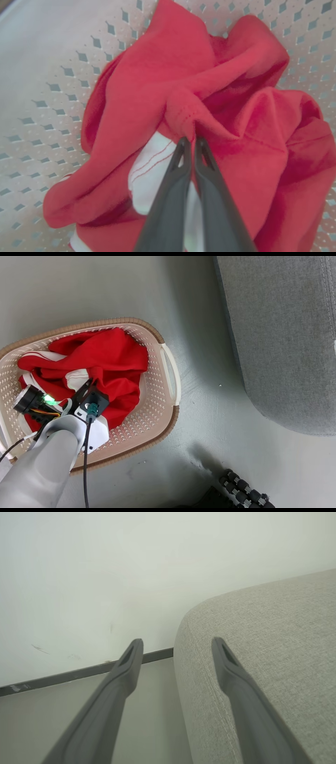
Pixel (127, 15) lies at roughly 13.7 centimeters from the camera.
From the viewpoint of this photo, pixel (21, 191) is 16.1 centimeters away.
Pixel (85, 21) sits 12.2 centimeters from the camera.
The range from the camera to pixel (69, 111) is 15.9 centimeters.
Looking through the camera, pixel (73, 128) is about 17.2 centimeters away.
The distance between the lens and pixel (57, 23) is 11.2 centimeters.
